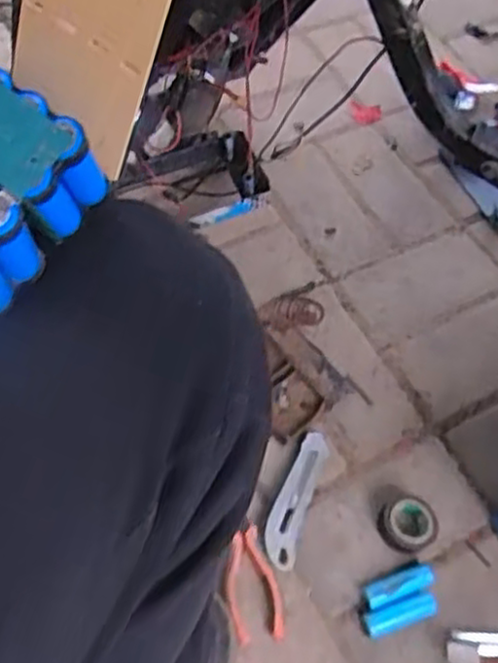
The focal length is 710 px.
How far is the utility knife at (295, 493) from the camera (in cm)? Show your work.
Edges: (316, 431), (273, 567)
Real size across the view ≈ 13.8 cm
Size in the image = √((316 − 273)² + (567 − 431)²) = 143 px
Depth = focal length × real size ÷ size in the image = 710 × 13.8 ÷ 143 = 68.5 cm
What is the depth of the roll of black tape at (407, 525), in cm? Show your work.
Edges: (377, 525), (438, 525)
Real size across the view ≈ 5.8 cm
Size in the image = 438 − 377 = 61 px
Depth = focal length × real size ÷ size in the image = 710 × 5.8 ÷ 61 = 67.5 cm
